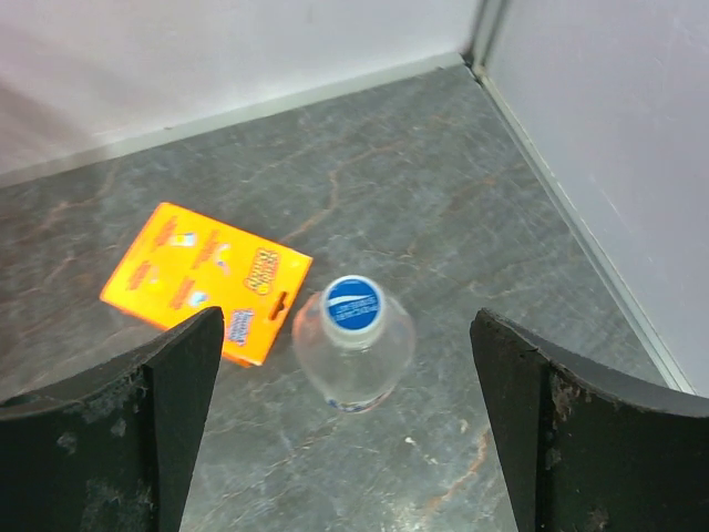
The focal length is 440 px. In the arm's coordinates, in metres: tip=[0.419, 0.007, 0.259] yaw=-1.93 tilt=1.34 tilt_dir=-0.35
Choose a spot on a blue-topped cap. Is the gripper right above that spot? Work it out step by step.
Blue-topped cap: pixel (355, 303)
Where the gripper would land: (352, 372)
Gap right in the image: about 0.002 m
Gap up in the image: about 0.022 m
Image right, in the arm's axes = (cos(yaw), sin(yaw)) = (cos(-1.93), sin(-1.93)) = (-0.352, -0.936)
Image up, in the arm's axes = (-sin(yaw), cos(yaw)) = (0.936, -0.352)
Move = gap right * image right + gap up * image up = 0.002 * (-0.352, -0.936) + 0.022 * (0.936, -0.352) = (0.020, -0.010) m
Target = tip + move = (0.419, 0.007) + (0.020, -0.010) = (0.439, -0.003) m
Length of the move = sqrt(0.020^2 + (-0.010)^2) = 0.022 m
Lined up (within 0.02 m)? 0.022 >= 0.02, so no
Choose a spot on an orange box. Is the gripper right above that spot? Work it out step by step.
Orange box: pixel (205, 276)
Where the gripper would land: (352, 372)
Gap right in the image: about -0.127 m
Gap up in the image: about 0.108 m
Image right, in the arm's axes = (cos(yaw), sin(yaw)) = (cos(-1.93), sin(-1.93)) = (-0.352, -0.936)
Image up, in the arm's axes = (-sin(yaw), cos(yaw)) = (0.936, -0.352)
Move = gap right * image right + gap up * image up = -0.127 * (-0.352, -0.936) + 0.108 * (0.936, -0.352) = (0.146, 0.081) m
Target = tip + move = (0.419, 0.007) + (0.146, 0.081) = (0.565, 0.088) m
Length of the move = sqrt(0.146^2 + 0.081^2) = 0.167 m
Lined up (within 0.02 m)? 0.167 >= 0.02, so no
